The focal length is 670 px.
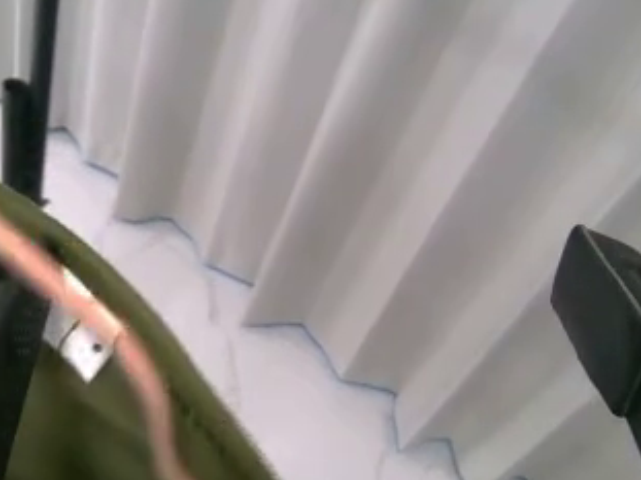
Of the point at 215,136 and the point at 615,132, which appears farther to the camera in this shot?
the point at 215,136

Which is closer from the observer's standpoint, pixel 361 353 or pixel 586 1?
pixel 586 1

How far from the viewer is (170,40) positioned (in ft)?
4.180

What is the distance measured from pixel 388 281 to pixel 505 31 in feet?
1.610

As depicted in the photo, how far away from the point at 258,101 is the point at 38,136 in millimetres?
634

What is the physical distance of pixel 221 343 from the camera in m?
1.399

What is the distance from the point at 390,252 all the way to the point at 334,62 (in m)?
0.359

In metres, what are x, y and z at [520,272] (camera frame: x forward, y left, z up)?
(1.121, -0.322, -0.055)

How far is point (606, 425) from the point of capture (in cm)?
116.1

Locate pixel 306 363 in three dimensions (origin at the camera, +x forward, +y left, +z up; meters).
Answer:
(1.439, 0.035, -0.269)

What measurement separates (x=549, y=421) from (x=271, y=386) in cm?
53.3

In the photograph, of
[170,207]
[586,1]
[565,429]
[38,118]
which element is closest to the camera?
[38,118]

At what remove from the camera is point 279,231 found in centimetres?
133.8

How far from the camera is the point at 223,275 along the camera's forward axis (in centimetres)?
152.9

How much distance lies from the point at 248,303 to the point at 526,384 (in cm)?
58.3

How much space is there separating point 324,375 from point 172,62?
0.721 m

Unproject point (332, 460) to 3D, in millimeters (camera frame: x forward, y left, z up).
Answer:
(1297, -21, -434)

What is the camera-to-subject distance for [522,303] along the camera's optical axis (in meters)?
1.115

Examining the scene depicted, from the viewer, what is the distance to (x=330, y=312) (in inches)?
56.30

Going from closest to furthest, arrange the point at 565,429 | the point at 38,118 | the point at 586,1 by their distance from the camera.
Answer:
the point at 38,118
the point at 586,1
the point at 565,429

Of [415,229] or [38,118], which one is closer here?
[38,118]

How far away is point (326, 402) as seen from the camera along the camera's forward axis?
4.555 feet

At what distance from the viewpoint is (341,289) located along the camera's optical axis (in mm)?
1386
